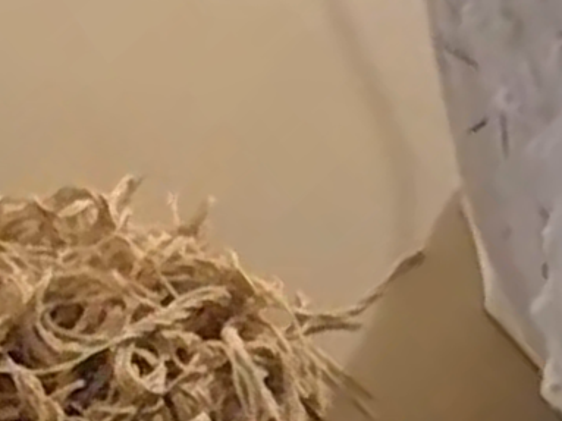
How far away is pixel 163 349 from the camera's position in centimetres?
52.6

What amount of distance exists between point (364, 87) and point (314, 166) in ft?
0.236

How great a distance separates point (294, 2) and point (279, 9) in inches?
0.50

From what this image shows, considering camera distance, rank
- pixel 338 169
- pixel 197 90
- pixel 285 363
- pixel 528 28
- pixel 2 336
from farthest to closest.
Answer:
1. pixel 197 90
2. pixel 338 169
3. pixel 285 363
4. pixel 2 336
5. pixel 528 28

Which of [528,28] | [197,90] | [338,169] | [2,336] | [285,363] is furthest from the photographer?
[197,90]

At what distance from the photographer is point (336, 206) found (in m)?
0.750

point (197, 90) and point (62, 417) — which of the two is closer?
point (62, 417)

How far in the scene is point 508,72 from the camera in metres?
0.355

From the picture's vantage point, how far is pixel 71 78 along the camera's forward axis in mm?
875

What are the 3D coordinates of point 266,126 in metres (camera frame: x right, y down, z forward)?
(-0.011, -0.061, 0.826)

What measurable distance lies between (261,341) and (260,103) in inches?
12.58

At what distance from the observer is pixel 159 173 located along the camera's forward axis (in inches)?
32.64

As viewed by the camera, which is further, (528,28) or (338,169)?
(338,169)

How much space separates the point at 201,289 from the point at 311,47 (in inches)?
13.37

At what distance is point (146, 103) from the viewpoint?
86.3 cm

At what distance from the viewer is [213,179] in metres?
0.809

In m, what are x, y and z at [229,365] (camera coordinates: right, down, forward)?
(-0.025, 0.075, 0.532)

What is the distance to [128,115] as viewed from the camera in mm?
861

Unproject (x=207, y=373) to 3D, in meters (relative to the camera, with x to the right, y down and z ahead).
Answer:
(-0.035, 0.078, 0.526)

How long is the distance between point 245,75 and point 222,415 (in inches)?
15.41

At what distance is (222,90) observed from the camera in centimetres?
85.9

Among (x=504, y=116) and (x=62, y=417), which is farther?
(x=62, y=417)
